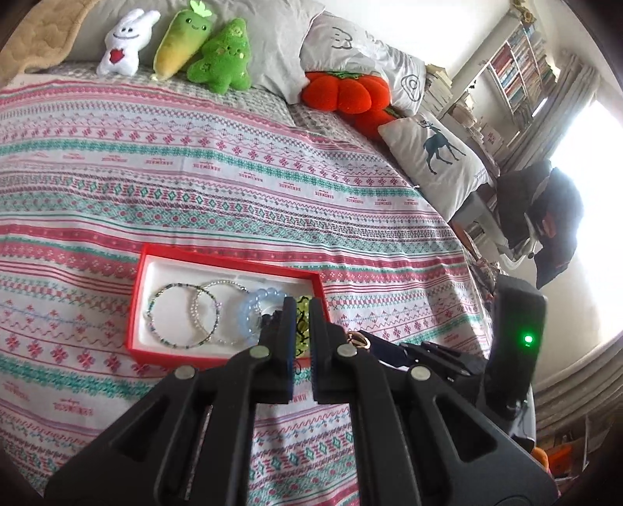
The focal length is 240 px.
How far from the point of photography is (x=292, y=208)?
1.237ft

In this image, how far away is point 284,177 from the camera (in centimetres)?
39.6

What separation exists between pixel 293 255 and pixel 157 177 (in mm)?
208

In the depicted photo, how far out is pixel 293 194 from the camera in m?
0.393

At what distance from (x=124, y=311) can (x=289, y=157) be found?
0.355 m

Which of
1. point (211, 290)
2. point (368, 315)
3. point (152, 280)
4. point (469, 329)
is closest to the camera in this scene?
point (152, 280)

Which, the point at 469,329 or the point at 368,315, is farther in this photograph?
the point at 469,329

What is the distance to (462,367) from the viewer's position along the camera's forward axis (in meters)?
0.144

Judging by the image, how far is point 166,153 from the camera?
28.7 cm

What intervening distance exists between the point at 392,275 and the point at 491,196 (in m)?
1.785

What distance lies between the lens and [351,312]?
31.0 cm

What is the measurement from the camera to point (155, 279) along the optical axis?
0.178 metres

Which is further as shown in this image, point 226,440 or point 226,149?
point 226,149

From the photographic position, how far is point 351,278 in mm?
349

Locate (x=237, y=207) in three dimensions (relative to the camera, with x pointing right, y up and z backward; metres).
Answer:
(-0.083, 0.050, -0.304)

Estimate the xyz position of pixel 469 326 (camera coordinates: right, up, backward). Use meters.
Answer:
(0.327, -0.158, -0.365)

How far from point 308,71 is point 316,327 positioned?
2.960 ft
